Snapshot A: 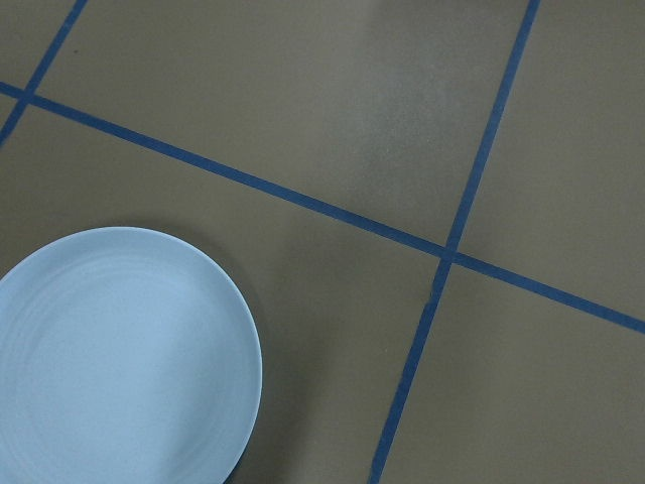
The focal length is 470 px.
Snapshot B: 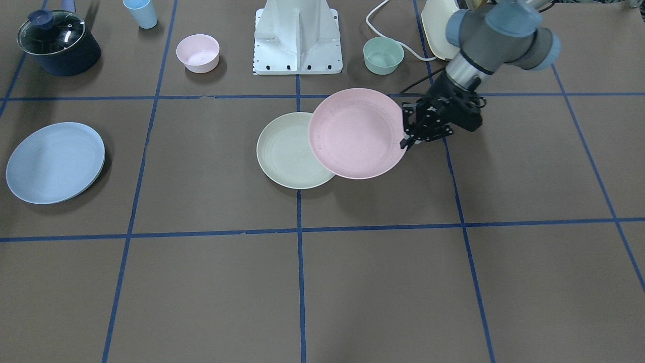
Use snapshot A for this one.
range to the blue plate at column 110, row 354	377 mm
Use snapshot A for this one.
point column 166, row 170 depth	413 mm
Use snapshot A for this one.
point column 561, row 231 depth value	410 mm
